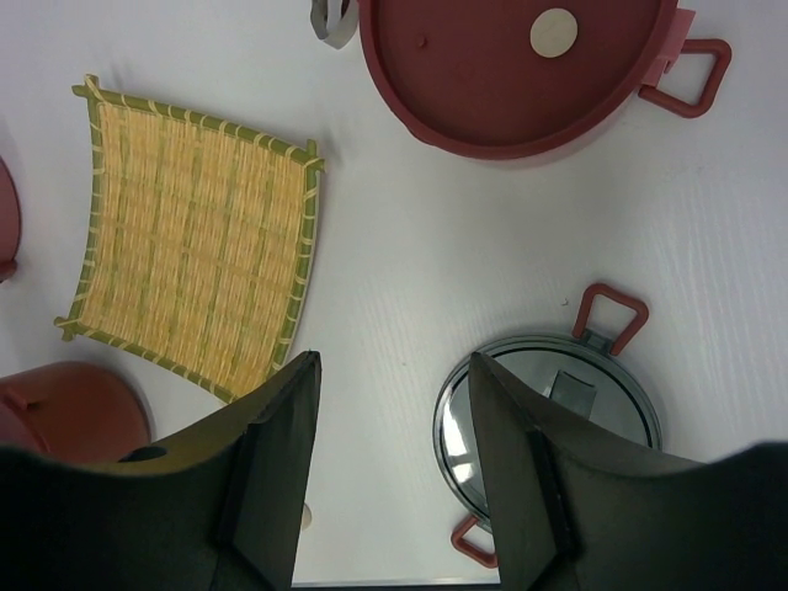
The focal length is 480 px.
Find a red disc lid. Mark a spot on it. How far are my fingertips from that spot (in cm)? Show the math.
Where the fingertips would meet: pixel (393, 363), depth: about 14.9 cm
Red disc lid: pixel (458, 70), depth: about 23.8 cm
Forward = object depth - fingertip depth = 23.8 - 14.9 = 8.9 cm
Right of the fingertips: about 3.1 cm
Down from the fingertips: about -13.4 cm
Distance = sqrt(forward^2 + right^2 + down^2) = sqrt(8.9^2 + 3.1^2 + (-13.4)^2) = 16.4 cm
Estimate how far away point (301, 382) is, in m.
0.123
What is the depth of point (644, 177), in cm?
27.5
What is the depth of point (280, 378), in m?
0.122
